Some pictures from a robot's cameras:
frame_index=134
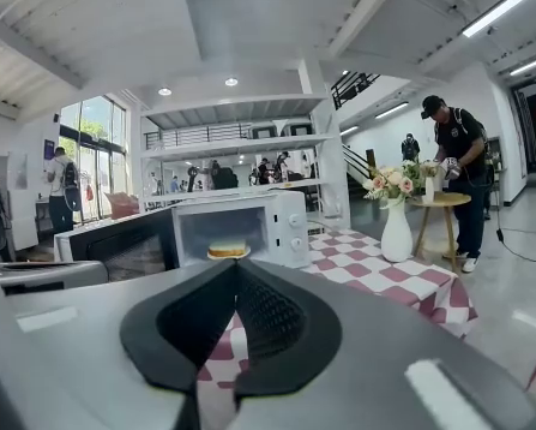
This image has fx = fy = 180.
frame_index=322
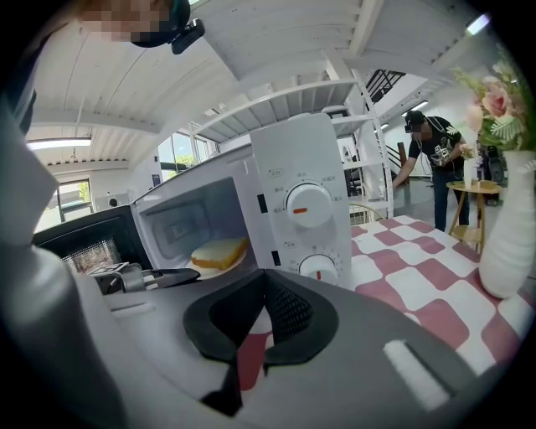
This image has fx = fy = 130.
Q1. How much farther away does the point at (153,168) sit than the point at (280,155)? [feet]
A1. about 10.6 feet

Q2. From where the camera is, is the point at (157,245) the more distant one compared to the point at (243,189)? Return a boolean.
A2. true

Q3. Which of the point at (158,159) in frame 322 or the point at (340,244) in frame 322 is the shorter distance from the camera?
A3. the point at (340,244) in frame 322

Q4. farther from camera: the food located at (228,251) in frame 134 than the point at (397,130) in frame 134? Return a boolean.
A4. false

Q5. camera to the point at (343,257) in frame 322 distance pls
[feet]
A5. about 0.4 feet

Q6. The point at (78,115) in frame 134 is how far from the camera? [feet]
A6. about 9.3 feet

